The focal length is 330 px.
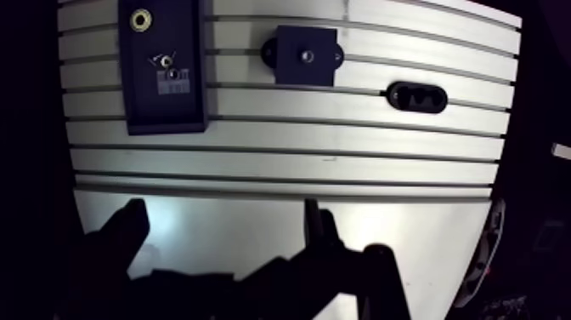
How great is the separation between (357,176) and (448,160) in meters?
0.171

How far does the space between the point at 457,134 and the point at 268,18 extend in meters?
0.364

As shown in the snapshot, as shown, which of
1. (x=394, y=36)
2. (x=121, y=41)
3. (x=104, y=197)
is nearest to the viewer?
(x=121, y=41)

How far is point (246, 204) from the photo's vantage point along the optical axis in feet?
1.734

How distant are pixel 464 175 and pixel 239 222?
412 mm

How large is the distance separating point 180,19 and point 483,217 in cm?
64.0

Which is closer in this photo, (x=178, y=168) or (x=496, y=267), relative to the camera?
(x=178, y=168)

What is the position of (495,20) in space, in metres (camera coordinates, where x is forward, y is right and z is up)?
(0.424, 0.363, 0.251)

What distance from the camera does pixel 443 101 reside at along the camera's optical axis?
1.465 ft

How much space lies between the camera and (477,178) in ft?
1.740

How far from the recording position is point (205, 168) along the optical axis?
0.516m

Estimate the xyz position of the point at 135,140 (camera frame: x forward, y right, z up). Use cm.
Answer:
(49.5, -24.0, 4.7)

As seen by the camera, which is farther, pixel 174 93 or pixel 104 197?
pixel 104 197

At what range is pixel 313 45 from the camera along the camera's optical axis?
380 millimetres

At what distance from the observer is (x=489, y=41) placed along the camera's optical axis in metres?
0.435

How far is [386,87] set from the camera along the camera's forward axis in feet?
1.539

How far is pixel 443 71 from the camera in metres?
0.464

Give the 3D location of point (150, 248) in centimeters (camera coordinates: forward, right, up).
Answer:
(56.2, -24.6, -14.8)

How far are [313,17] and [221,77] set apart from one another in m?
0.161

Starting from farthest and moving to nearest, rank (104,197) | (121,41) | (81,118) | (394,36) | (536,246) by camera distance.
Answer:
(536,246) > (104,197) > (81,118) > (394,36) > (121,41)

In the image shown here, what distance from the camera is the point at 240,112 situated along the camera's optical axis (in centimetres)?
48.3

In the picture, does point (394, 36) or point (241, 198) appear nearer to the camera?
point (394, 36)

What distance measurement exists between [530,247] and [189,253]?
7.747 ft
